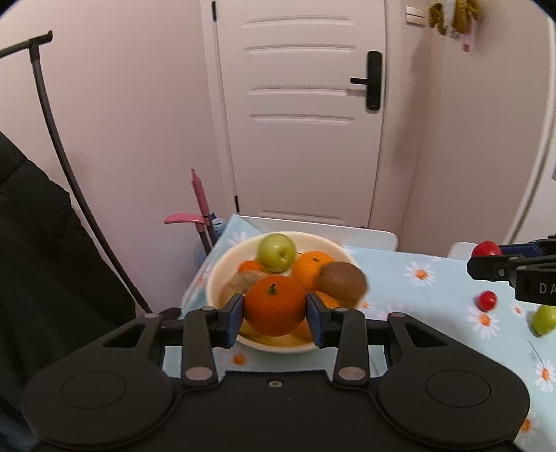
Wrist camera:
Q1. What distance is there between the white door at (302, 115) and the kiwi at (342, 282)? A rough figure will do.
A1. 41 inches

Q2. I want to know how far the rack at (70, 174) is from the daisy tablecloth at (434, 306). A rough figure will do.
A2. 24 inches

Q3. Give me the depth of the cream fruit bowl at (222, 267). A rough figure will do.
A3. 14 inches

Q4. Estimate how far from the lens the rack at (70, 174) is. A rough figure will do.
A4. 13 inches

